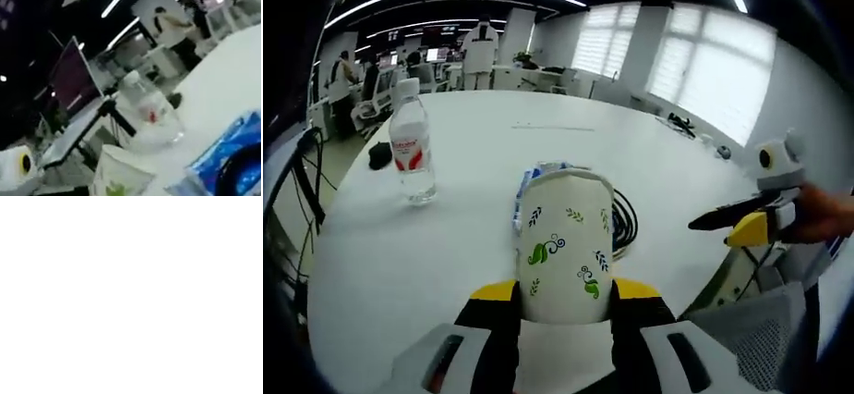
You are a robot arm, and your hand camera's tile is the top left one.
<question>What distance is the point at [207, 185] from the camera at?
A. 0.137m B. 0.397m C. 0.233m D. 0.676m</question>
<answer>C.</answer>
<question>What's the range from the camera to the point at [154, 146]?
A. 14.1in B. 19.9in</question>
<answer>B.</answer>
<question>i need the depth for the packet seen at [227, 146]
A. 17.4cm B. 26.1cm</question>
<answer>B.</answer>
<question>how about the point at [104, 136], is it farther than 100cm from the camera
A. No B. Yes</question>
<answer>B.</answer>
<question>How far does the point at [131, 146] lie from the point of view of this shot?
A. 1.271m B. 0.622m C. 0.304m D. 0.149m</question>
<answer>B.</answer>
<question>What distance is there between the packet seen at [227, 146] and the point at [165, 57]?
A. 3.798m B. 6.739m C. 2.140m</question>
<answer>A.</answer>
